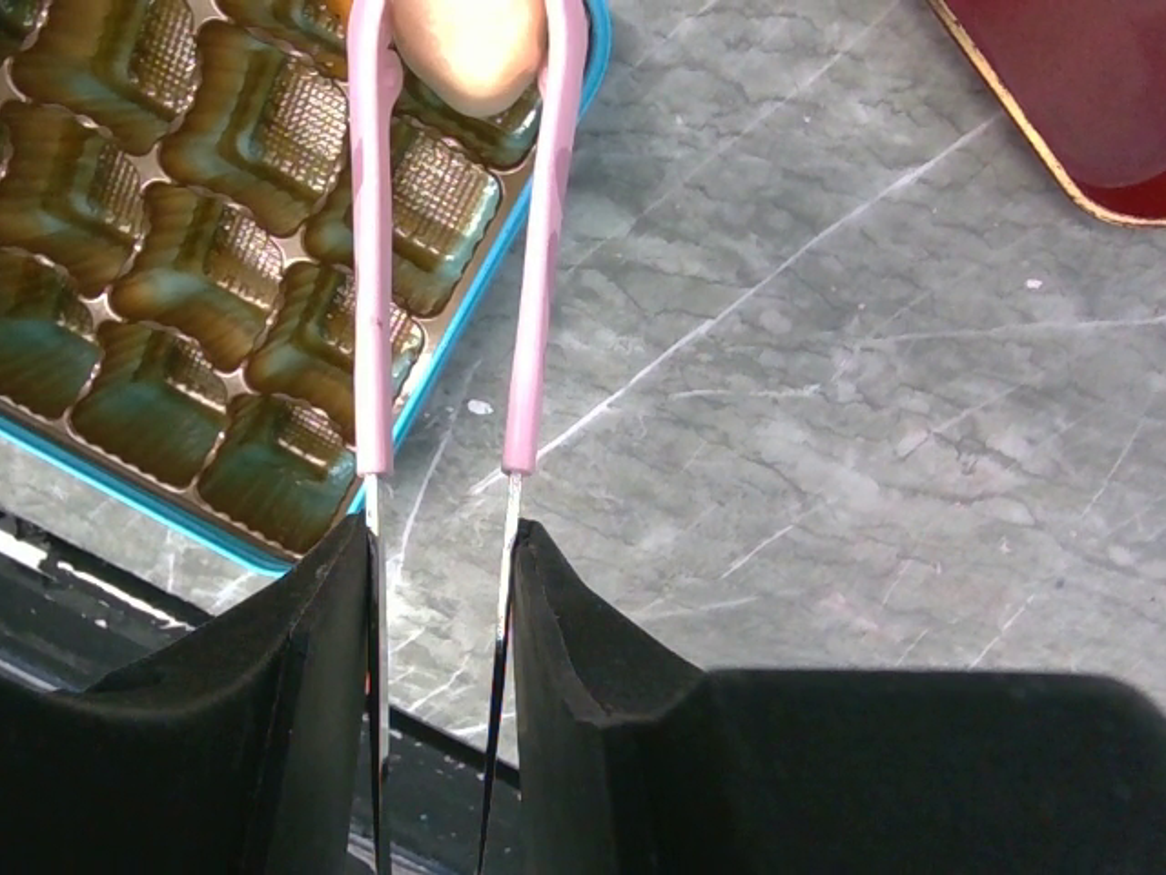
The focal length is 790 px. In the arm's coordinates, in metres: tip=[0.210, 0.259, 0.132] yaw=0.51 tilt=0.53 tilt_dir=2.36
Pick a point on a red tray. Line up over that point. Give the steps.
Red tray: pixel (1104, 72)
Going straight down, the gripper lands at: (517, 360)
Error right in the image ≈ 0.155 m
Error up in the image ≈ 0.087 m
Image right, in the arm's axes = (cos(yaw), sin(yaw)) = (cos(0.51), sin(0.51)) = (0.873, 0.488)
Image up, in the arm's axes = (-sin(yaw), cos(yaw)) = (-0.488, 0.873)
Move = error right · image right + error up · image up = 0.155 · (0.873, 0.488) + 0.087 · (-0.488, 0.873) = (0.093, 0.152) m
Target = tip + move = (0.210, 0.259) + (0.093, 0.152) = (0.303, 0.411) m
Distance to move = √(0.093² + 0.152²) = 0.178 m
Lined up before moving (within 0.02 m)? 0.178 ≥ 0.02, so no
